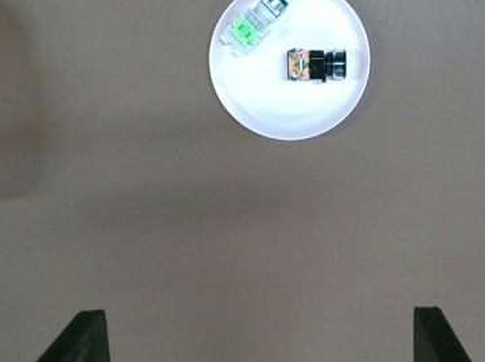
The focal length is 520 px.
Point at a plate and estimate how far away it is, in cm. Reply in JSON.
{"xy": [286, 110], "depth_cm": 62.0}
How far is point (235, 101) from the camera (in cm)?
61.5
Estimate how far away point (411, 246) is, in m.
0.64
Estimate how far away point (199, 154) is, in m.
0.64
